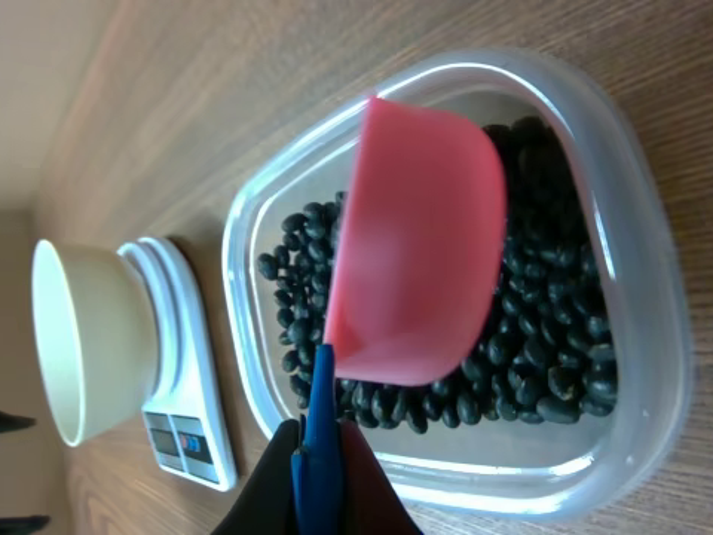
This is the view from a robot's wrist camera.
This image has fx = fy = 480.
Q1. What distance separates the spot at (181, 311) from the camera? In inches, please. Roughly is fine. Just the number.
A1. 15

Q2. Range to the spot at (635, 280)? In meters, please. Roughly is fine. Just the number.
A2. 0.10

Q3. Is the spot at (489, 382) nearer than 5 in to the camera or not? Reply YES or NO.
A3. NO

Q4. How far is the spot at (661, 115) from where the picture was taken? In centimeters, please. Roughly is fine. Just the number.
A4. 15

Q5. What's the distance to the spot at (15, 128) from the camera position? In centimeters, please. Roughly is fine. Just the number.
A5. 67

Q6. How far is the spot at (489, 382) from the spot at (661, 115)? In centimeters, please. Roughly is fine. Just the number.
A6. 10

